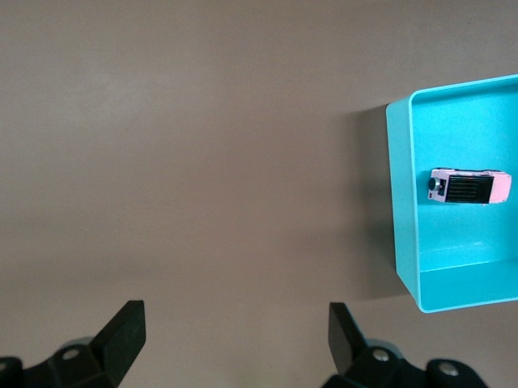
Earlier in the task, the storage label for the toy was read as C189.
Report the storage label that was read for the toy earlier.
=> The storage label was C189.
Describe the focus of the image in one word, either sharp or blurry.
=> Sharp
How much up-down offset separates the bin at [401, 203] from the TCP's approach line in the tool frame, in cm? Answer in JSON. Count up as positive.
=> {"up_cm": 0.9}
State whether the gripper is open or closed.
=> The gripper is open.
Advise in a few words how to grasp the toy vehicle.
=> Grip gently across its narrow sides
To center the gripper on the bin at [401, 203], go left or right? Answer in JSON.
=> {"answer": "right"}
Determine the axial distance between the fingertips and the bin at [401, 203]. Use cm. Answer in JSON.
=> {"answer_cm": 32.5}
